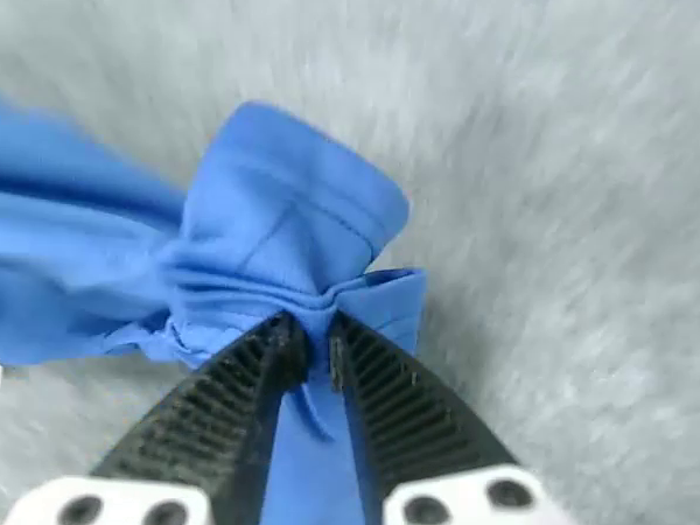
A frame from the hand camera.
Q1. Range to the point at (344, 109)?
[A] 0.06 meters [B] 0.12 meters [C] 0.23 meters
A1. [C] 0.23 meters

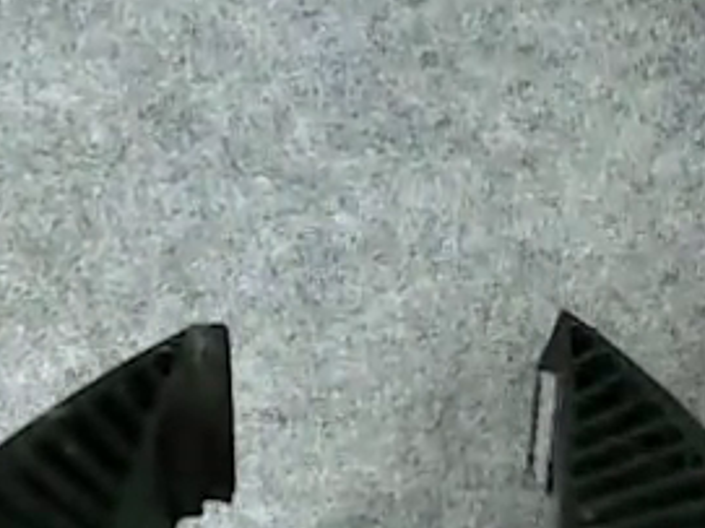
Q2. Range to the point at (81, 469)?
[A] 0.11 meters [B] 0.03 meters [C] 0.06 meters
A2. [A] 0.11 meters

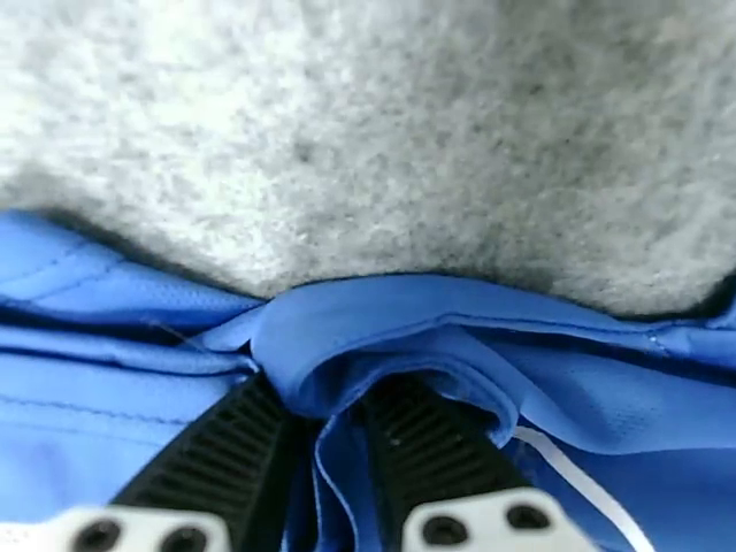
Q3. Range to the point at (392, 436)?
[A] 0.21 meters [B] 0.45 meters [C] 0.10 meters
A3. [C] 0.10 meters

